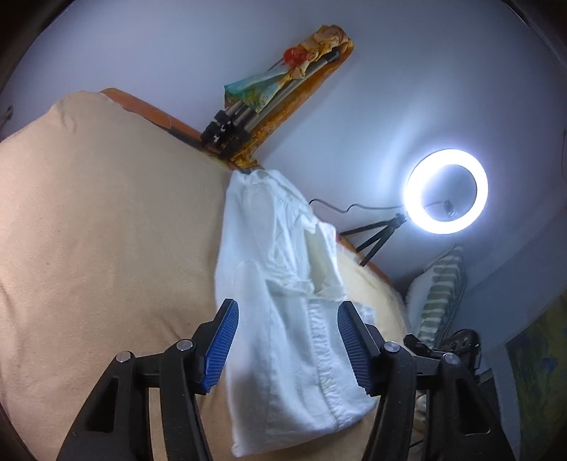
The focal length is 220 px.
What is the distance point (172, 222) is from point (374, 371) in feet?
0.74

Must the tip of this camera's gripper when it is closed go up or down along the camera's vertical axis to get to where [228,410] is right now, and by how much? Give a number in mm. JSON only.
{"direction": "down", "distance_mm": 104}

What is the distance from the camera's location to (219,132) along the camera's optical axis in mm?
352

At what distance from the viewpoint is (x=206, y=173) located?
1.005 feet

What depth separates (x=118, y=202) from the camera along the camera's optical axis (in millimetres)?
168

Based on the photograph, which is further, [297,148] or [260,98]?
[297,148]

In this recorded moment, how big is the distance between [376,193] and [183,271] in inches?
21.16

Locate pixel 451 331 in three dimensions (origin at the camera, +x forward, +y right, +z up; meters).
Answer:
(1.071, 1.120, -0.595)

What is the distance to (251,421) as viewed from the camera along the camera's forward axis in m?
0.14

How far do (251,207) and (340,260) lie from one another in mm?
287

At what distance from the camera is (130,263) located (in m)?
0.15

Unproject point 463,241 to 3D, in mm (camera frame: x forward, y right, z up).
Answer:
(827, 888, 13)

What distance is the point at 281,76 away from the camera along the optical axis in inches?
10.98

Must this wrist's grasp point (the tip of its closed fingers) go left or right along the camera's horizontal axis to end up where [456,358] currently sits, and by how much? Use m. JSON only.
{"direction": "right", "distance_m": 0.068}

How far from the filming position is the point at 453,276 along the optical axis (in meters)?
0.79

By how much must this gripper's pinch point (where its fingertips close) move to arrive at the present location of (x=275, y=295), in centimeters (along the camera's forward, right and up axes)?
(11.6, -1.3, -2.5)

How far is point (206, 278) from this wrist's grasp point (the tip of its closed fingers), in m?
0.11

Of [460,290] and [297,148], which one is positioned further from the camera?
[460,290]

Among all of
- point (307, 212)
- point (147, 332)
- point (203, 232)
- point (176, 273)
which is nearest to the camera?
point (147, 332)

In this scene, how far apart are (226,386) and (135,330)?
87 millimetres

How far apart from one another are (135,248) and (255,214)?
0.18m

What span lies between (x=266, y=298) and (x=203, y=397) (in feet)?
0.40

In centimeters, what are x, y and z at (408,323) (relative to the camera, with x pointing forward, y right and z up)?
(74.0, 49.4, -32.4)

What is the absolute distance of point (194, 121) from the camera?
1.196 feet

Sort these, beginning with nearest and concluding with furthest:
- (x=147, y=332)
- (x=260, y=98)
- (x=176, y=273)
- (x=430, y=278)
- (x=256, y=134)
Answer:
1. (x=147, y=332)
2. (x=176, y=273)
3. (x=260, y=98)
4. (x=256, y=134)
5. (x=430, y=278)

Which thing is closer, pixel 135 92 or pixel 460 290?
pixel 135 92

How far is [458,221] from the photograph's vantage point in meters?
0.50
